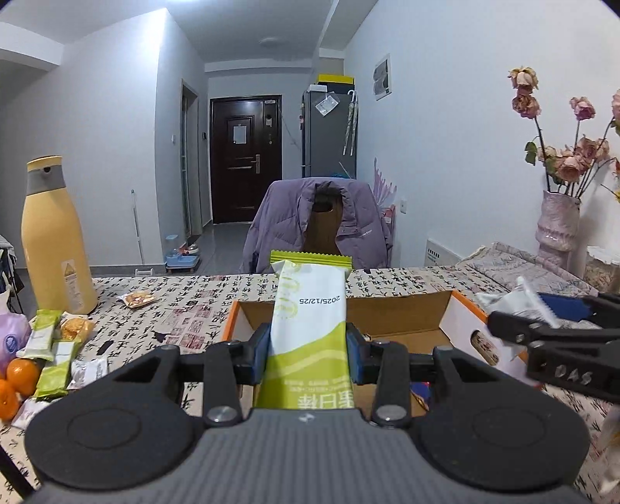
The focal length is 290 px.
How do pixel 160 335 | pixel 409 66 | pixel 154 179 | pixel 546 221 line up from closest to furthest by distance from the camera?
pixel 160 335
pixel 546 221
pixel 409 66
pixel 154 179

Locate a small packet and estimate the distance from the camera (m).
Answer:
[136,299], 0.490 m

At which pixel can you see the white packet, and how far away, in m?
(511, 304), 0.160 m

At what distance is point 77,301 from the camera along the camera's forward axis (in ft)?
1.342

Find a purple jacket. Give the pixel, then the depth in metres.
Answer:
(284, 223), 1.156 metres

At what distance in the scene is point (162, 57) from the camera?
201.7cm

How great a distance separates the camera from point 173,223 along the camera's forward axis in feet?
9.373

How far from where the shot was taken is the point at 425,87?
1381 mm

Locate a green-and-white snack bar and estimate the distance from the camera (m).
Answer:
(310,325), 0.141 m

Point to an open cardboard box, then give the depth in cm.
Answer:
(403, 310), 40.6 cm

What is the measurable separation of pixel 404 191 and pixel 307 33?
2.598m

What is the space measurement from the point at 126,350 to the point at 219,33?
3778 millimetres

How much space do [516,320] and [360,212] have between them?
107.2 cm

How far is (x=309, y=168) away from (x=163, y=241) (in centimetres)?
165.4

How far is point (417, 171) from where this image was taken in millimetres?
1644

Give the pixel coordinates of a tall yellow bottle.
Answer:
(54, 240)

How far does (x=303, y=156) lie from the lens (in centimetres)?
298.5

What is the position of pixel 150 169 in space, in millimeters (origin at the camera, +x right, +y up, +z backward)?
(-1426, 810, -2265)

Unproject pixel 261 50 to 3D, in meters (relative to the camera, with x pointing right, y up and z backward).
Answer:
(-0.665, 2.968, -3.337)

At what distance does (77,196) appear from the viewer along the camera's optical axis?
2172 millimetres

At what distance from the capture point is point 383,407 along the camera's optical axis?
62mm

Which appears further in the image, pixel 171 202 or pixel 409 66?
pixel 171 202

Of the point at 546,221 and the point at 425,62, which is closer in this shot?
the point at 546,221
